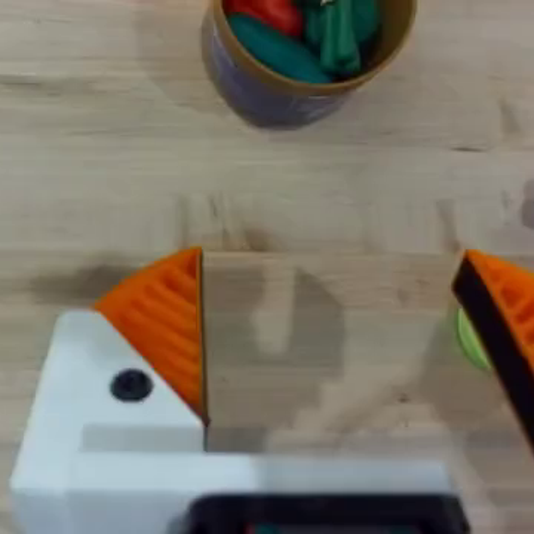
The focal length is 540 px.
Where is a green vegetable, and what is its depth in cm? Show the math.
Location: (284, 48)
Edge pixels: (230, 27), (332, 80)
Apparent size = sqrt((332 - 230)**2 + (80 - 27)**2) = 115 px
Physical size ~ 7.9 cm
Depth = focal length * physical size / apparent size = 540 * 7.9 / 115 = 37.1 cm
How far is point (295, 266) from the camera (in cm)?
44.1
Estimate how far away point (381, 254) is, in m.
0.45
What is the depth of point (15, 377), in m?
0.41
